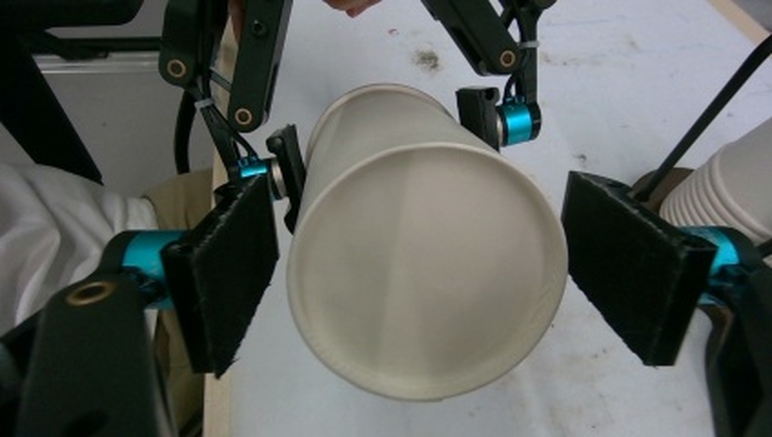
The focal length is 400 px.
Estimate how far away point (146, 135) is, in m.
1.069
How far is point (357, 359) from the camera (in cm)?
9.0
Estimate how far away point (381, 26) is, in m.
0.378
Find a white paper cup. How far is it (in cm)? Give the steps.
Pixel: (432, 323)
Edges: (320, 360), (493, 153)
Size in pixels = √((493 − 320)² + (360 − 153)²) = 270 px
Physical size ≈ 5.7 cm
Distance = focal length × physical size ÷ size in pixels = 400 × 5.7 ÷ 270 = 8.4 cm
